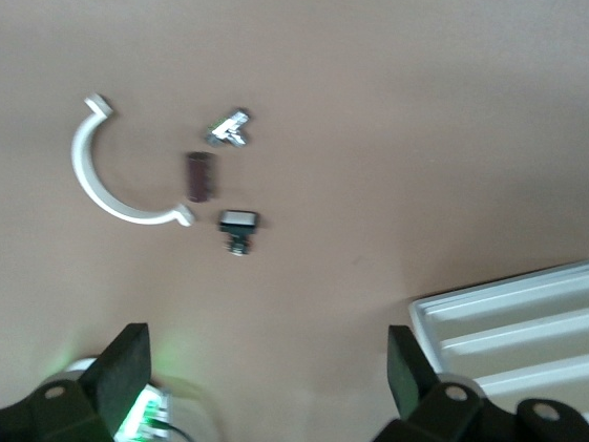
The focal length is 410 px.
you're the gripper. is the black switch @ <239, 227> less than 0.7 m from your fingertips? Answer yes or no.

Yes.

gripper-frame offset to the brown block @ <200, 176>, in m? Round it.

0.11 left, 0.05 up, 0.36 forward

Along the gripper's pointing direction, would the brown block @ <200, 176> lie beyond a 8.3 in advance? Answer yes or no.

Yes.

